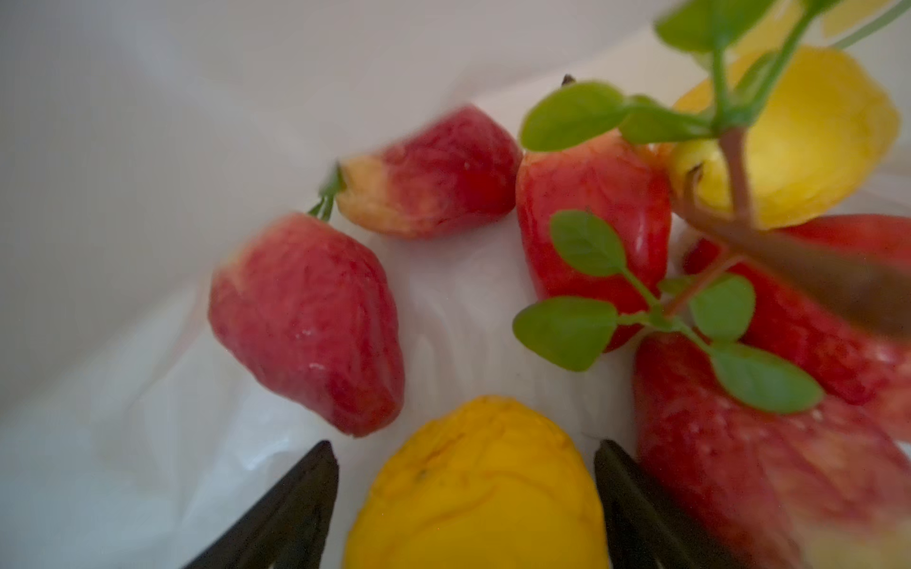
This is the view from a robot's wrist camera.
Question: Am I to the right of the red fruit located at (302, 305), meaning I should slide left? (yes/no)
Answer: yes

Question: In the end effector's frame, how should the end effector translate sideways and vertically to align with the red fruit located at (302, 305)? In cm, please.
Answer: left: 4.5 cm, then up: 4.1 cm

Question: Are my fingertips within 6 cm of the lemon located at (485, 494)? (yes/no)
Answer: yes

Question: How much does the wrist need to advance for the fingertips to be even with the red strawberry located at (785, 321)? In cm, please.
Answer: 1.4 cm

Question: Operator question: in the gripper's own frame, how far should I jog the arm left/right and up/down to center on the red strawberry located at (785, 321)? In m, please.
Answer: right: 0.093 m, then up: 0.036 m

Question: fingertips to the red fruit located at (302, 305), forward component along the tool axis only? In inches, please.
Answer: 0.6 in

